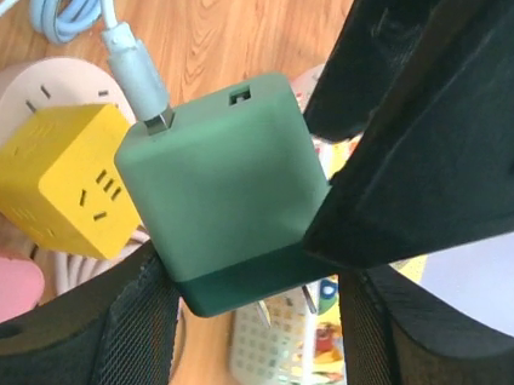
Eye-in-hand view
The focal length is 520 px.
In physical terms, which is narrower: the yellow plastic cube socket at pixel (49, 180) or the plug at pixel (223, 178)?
plug

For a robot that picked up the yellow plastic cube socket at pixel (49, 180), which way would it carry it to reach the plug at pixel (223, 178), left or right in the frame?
right

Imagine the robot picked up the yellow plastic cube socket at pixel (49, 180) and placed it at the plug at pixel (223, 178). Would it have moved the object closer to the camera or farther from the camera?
closer

